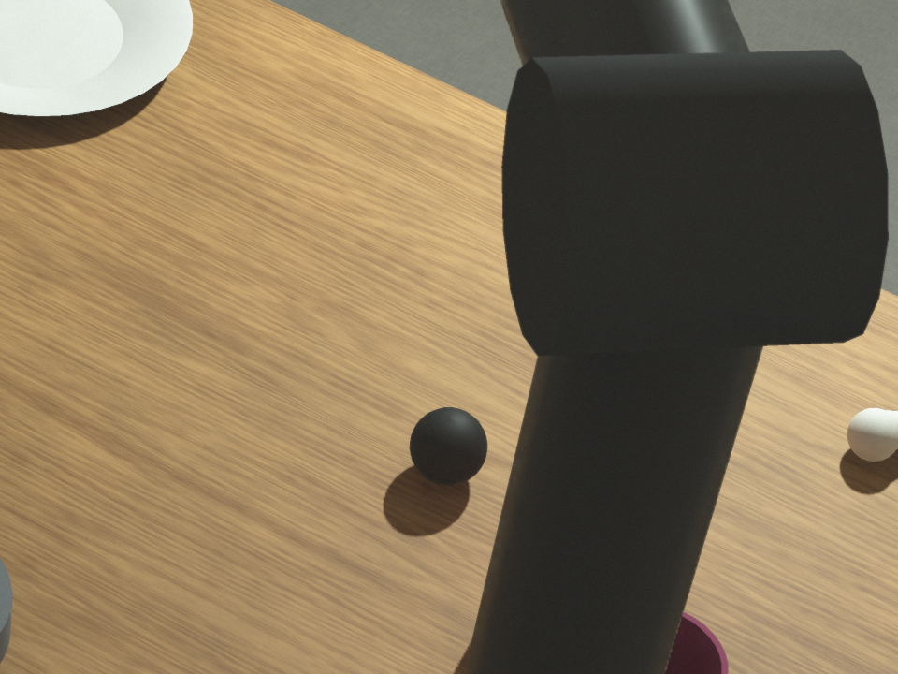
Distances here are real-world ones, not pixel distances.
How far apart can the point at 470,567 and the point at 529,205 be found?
854mm

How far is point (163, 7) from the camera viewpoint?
2179 mm

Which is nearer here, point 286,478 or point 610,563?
point 610,563

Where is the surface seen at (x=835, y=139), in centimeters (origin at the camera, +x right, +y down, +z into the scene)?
(10.5, -5.4, 103.6)

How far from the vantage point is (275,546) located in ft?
6.229

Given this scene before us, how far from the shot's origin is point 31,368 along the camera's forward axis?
1.971 meters

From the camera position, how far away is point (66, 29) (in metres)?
2.169

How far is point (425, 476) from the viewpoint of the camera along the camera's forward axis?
1.932 meters

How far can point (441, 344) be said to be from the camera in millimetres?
2019

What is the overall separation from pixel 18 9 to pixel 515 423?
1.357 feet

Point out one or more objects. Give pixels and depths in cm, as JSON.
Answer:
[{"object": "ball", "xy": [448, 446], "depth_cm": 191.6}]

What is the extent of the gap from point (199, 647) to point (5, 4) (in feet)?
1.628

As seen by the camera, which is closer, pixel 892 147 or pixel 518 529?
pixel 518 529

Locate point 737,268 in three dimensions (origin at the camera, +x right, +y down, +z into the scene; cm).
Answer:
(7.8, -1.9, 103.2)

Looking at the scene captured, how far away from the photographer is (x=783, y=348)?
6.717 feet

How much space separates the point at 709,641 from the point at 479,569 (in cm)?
19.0

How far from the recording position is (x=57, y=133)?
2109mm

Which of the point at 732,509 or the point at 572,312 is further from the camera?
the point at 732,509
